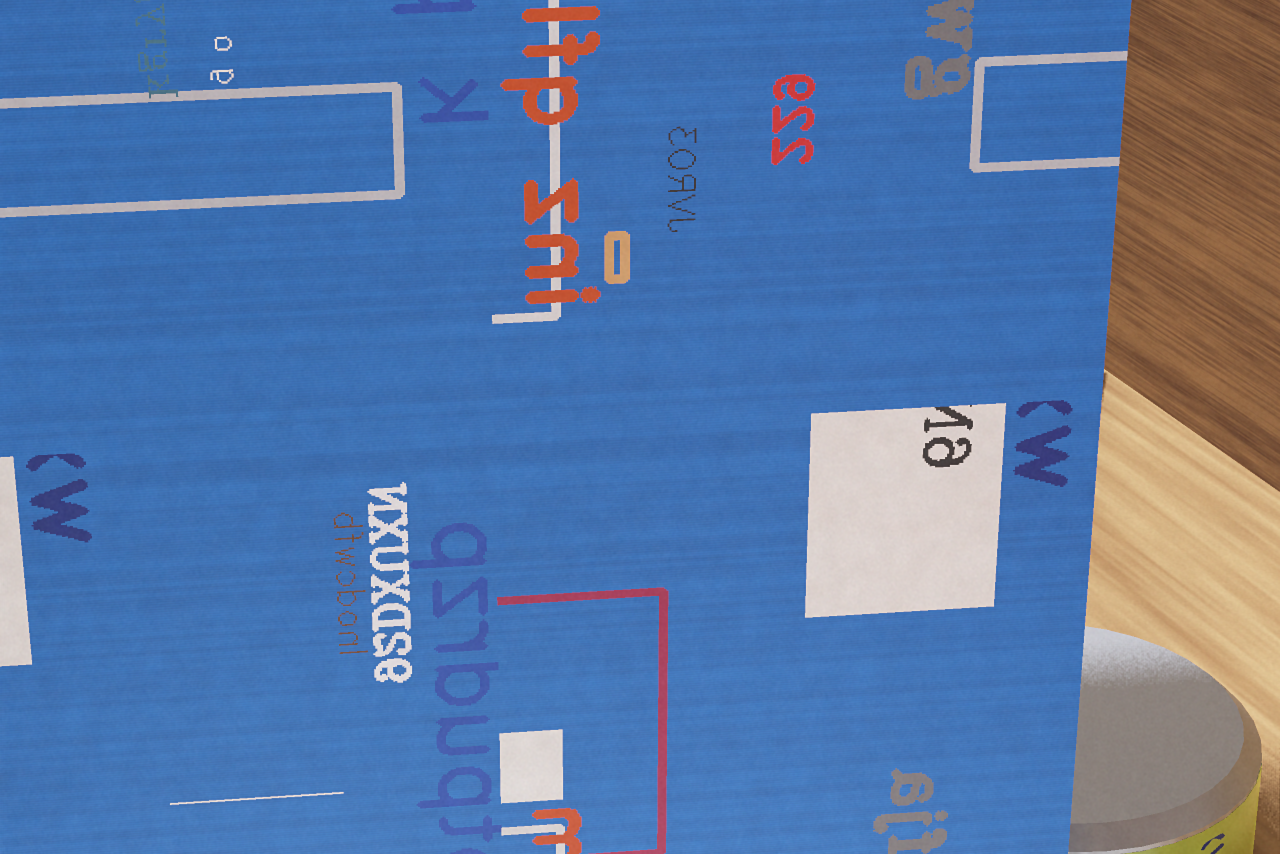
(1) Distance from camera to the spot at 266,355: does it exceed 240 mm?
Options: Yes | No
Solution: Yes
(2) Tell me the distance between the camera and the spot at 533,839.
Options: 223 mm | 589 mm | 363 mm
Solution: 589 mm
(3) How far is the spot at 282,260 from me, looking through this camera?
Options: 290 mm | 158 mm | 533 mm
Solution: 533 mm
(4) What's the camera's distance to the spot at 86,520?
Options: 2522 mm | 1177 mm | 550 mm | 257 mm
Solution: 550 mm
